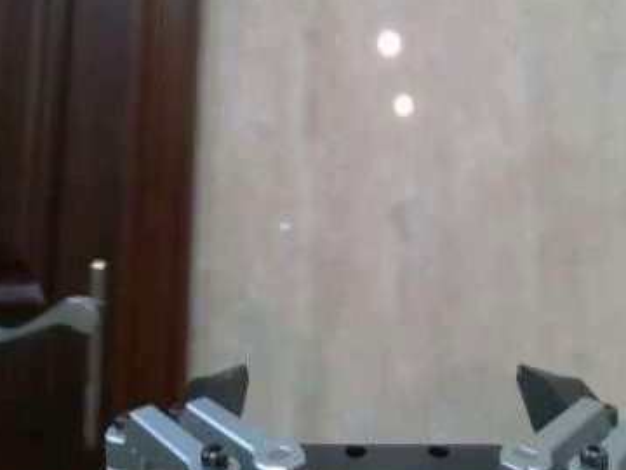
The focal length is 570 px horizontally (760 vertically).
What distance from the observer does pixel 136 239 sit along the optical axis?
1.418ft

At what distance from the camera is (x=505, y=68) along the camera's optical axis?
40.0 centimetres

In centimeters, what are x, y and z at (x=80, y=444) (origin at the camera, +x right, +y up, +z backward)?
(-21.8, -14.7, -55.5)

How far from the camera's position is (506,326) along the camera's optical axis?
38.8cm

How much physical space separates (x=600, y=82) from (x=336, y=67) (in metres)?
0.193

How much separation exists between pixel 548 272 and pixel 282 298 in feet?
0.627

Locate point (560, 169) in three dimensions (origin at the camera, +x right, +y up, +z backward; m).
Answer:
(0.176, 0.035, -0.387)

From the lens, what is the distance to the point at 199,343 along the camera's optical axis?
43.3 cm

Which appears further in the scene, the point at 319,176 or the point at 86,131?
the point at 86,131

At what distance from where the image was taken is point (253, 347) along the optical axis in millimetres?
424

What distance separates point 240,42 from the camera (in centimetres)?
44.4

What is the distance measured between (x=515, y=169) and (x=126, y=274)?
0.293m

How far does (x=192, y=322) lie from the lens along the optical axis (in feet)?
1.422

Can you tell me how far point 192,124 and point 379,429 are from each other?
8.56 inches

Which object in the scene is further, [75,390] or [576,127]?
[75,390]

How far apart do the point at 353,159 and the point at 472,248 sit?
99 mm

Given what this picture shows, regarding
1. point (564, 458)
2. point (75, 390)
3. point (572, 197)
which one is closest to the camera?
point (564, 458)

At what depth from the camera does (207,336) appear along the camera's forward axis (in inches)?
17.02

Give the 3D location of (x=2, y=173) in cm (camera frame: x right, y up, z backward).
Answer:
(-31.5, 4.8, -59.5)

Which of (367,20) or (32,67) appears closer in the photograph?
(367,20)

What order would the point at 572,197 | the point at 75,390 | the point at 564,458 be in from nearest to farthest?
the point at 564,458 < the point at 572,197 < the point at 75,390

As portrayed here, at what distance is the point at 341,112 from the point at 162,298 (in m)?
0.166

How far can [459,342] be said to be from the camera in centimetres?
39.4
